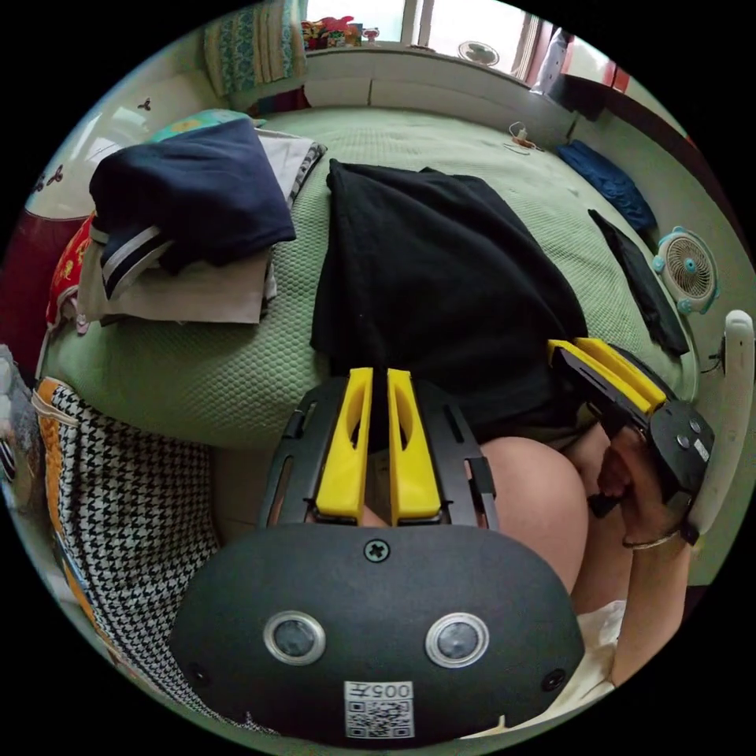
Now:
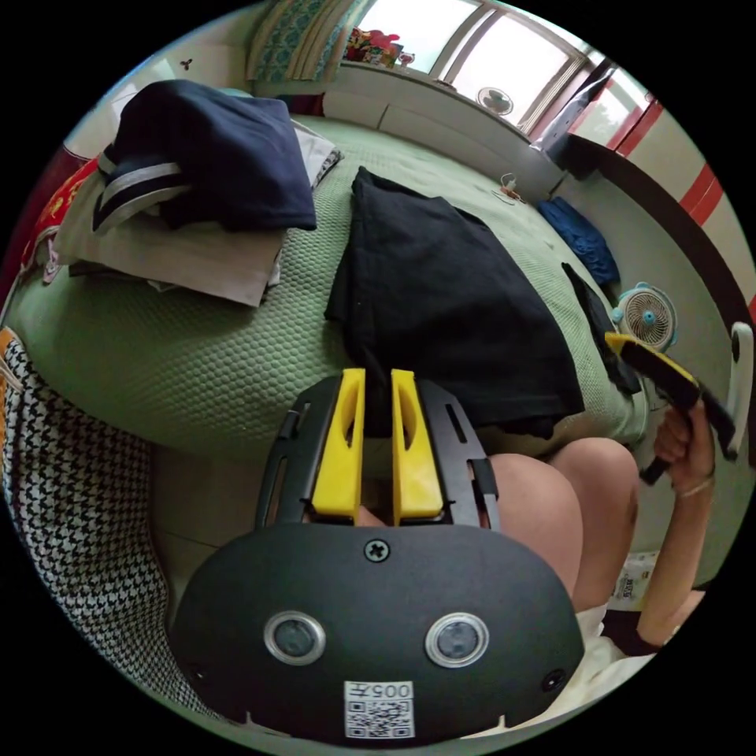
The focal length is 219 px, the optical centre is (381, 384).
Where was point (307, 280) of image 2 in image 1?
[300, 286]
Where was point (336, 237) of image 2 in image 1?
[324, 236]
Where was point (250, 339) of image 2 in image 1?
[257, 351]
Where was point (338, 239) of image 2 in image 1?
[326, 238]
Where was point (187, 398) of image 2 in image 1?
[216, 407]
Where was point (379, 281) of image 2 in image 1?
[365, 273]
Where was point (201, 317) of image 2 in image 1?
[216, 340]
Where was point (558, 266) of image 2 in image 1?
[585, 214]
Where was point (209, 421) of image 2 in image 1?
[236, 423]
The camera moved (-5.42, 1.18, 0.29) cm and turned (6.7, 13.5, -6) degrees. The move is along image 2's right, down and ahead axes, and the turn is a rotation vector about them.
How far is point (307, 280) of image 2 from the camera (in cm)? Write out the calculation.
Match in image 1: (300, 286)
Lens distortion: too large to triangulate
Depth ≈ 20.5 cm
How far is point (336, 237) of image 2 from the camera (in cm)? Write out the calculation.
Match in image 1: (324, 236)
Lens distortion: too large to triangulate
Depth ≈ 23.3 cm
